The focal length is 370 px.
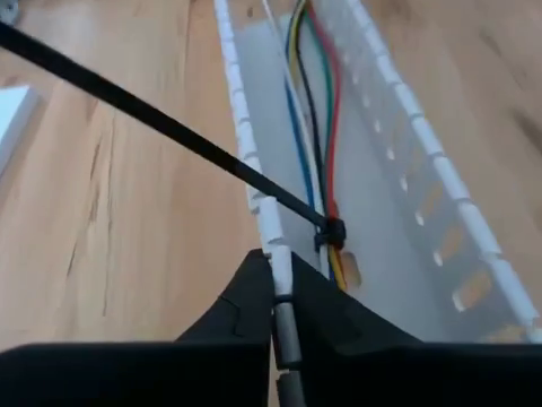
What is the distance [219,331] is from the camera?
2.34 inches

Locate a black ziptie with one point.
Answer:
(142, 113)

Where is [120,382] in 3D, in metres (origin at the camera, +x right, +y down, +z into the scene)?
(-0.015, 0.017, 0.034)

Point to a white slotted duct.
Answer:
(392,170)

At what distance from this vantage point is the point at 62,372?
0.03 meters

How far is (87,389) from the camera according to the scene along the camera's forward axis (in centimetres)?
3.4

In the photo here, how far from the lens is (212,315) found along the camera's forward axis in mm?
66

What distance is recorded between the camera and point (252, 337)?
5.8cm

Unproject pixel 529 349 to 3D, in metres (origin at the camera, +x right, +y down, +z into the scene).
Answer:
(0.025, 0.014, 0.037)

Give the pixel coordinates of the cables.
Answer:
(317, 124)

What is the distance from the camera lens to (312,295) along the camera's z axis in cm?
7.8

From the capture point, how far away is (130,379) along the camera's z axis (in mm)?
34

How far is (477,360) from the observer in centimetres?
3.6
